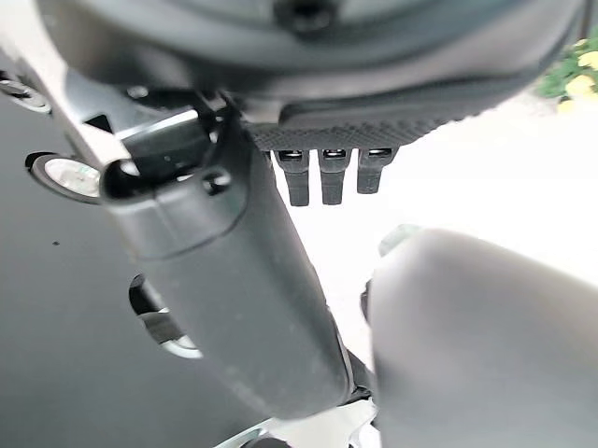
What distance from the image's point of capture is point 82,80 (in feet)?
0.170

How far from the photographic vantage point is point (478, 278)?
75 millimetres

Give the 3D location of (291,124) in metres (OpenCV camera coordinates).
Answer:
(-0.001, -0.024, 0.063)

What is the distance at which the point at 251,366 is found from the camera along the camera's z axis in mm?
71

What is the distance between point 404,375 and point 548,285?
43 mm

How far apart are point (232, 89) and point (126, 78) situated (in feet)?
0.058

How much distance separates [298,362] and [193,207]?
4.9cm

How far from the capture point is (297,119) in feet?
0.198

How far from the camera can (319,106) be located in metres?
0.056

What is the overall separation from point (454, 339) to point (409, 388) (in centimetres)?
1.6

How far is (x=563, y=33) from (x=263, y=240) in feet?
0.209

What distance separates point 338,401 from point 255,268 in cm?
5.5

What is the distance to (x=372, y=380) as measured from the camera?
0.075m

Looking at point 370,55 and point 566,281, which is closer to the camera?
point 370,55

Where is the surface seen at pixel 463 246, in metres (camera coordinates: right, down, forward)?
(0.051, 0.004, 0.086)

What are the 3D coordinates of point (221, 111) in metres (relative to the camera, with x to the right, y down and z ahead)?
(-0.015, -0.025, 0.057)

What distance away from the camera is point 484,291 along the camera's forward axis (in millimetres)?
72

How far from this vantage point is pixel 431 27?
0.042 m

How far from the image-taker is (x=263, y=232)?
2.37 inches

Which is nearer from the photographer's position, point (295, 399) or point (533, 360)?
point (533, 360)
